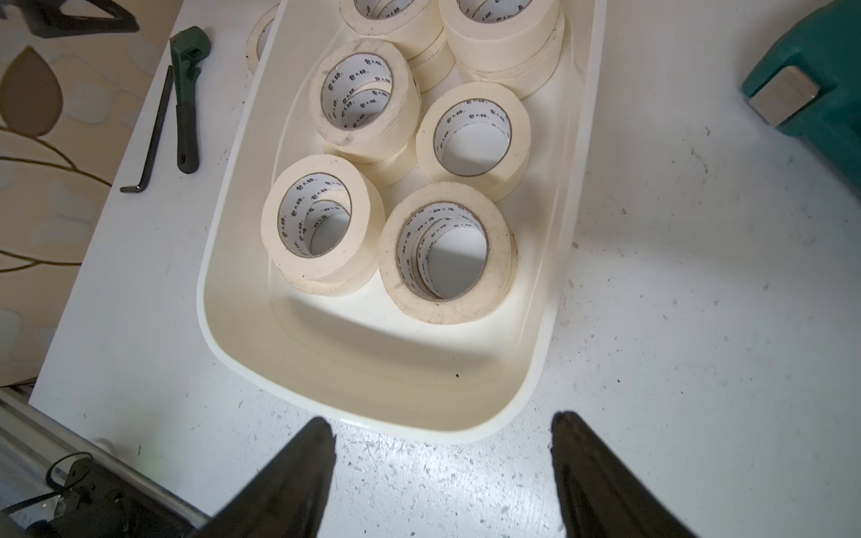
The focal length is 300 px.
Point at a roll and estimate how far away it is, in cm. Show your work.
Position in the image: (471, 103)
Edge pixels: (423, 119), (529, 153)
Span in the image = √((529 - 423)² + (153 - 119)²) = 111 px
Real span ≈ 11.7 cm
Depth = focal length · real span / span in the image = 300 · 11.7 / 111 = 31.6 cm
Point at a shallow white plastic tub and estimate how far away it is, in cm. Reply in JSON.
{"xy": [408, 378], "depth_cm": 31.1}
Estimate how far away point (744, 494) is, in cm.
24.2
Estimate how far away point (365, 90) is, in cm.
33.4
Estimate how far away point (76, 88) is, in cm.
47.8
